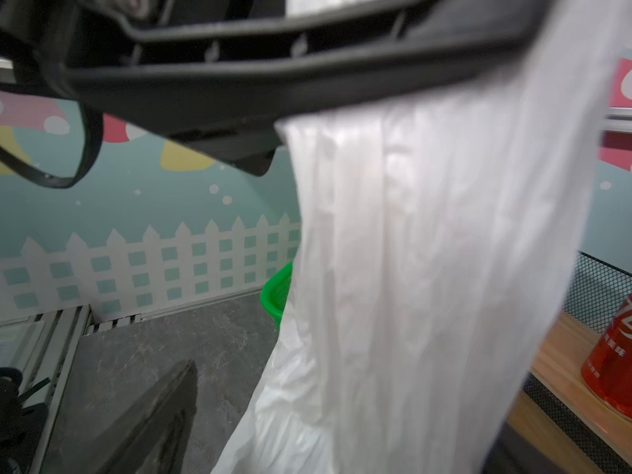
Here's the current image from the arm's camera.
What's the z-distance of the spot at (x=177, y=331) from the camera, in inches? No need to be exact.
20 in or so.
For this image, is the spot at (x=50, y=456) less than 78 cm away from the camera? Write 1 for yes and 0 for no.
1
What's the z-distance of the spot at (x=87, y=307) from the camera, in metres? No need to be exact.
Maybe 0.54 m.
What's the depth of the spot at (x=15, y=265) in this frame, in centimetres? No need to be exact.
Maybe 46 cm.
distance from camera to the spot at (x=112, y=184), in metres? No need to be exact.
0.48 m or so.
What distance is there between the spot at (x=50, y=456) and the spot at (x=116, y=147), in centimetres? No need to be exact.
Around 42 cm, point to point.
